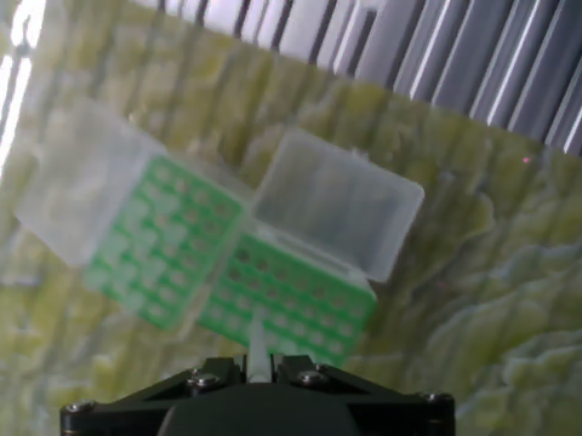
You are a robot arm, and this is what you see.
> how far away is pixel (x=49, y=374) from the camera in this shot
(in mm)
Approx. 596 mm
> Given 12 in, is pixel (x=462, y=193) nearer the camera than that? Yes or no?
No
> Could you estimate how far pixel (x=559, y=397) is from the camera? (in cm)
Approx. 58.8 cm
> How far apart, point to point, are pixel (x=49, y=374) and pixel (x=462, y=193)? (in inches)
Approx. 18.9 in
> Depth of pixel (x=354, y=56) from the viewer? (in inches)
Approx. 21.2 in
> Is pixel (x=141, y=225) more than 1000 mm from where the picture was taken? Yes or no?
No
